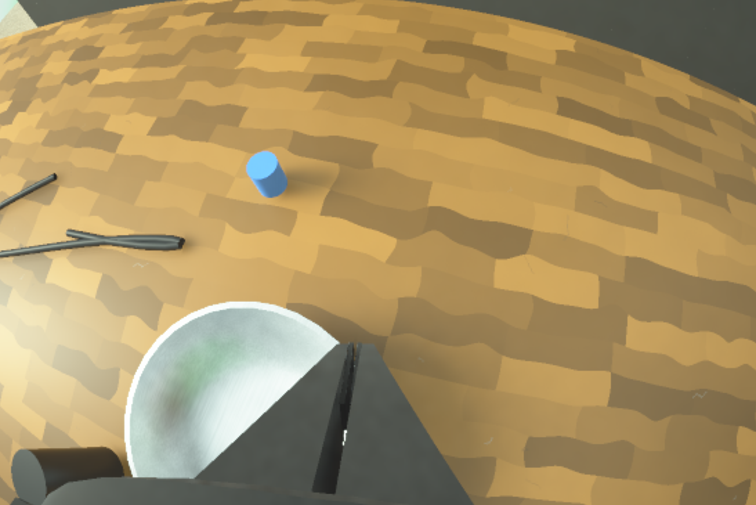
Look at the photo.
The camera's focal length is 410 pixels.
forward gap from the jaw tips along the tool axis to the cap located at (267, 175): 0.119 m
gripper advance to level with the spot at pixel (476, 129): 0.160 m
the cap located at (267, 175) left-right relation to gripper: left
left or right from the jaws to the cylinder located at (60, 469): left
the spot at pixel (643, 71) side relative to gripper (left/right): right
fingertip-to-spot at pixel (387, 311) lateral offset: 0.008 m to the right
fingertip advance needed to reach the spot at pixel (387, 311): 0.088 m
